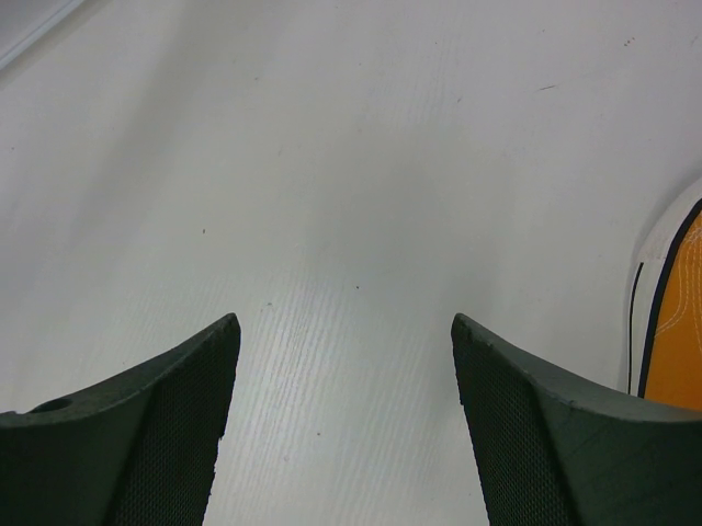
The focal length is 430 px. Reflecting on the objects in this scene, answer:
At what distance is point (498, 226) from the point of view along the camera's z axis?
29.6 centimetres

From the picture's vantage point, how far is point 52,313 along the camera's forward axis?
357 millimetres

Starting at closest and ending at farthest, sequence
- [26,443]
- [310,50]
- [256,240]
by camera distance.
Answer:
[26,443], [256,240], [310,50]

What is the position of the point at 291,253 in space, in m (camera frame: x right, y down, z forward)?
(-0.043, -0.008, 0.323)

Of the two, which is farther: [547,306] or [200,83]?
[200,83]

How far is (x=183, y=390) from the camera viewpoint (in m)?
0.10

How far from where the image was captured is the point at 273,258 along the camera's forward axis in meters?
0.33

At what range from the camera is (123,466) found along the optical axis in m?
0.07

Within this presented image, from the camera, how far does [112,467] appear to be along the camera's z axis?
0.227 feet

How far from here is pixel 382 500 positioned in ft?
0.91

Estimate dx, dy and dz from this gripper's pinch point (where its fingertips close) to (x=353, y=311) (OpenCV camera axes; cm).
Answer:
(0.5, 1.3, 15.6)

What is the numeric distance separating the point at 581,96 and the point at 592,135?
3.0 cm

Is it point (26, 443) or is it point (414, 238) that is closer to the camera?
point (26, 443)

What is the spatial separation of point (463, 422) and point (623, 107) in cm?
24.1

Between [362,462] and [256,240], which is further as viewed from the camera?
[256,240]

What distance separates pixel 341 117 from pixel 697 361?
27.5cm

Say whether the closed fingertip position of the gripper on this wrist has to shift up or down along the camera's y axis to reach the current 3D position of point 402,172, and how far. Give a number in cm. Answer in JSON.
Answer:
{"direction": "up", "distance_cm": 8.8}

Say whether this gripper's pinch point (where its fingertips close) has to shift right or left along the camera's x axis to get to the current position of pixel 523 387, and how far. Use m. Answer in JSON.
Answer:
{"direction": "right", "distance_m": 0.037}

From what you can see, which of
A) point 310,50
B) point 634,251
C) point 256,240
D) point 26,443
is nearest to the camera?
point 26,443

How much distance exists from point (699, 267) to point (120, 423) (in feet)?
0.93

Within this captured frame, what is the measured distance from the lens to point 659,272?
0.25 m

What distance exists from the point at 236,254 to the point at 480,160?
196 mm

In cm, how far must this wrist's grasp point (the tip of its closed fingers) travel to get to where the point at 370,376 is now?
15.6

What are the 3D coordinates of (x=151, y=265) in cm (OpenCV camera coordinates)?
(-16.0, 0.1, 34.6)

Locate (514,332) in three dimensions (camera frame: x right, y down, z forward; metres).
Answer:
(0.109, 0.045, 0.280)

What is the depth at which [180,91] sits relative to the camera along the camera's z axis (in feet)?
1.23

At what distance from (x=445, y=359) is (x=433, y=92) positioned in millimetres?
199
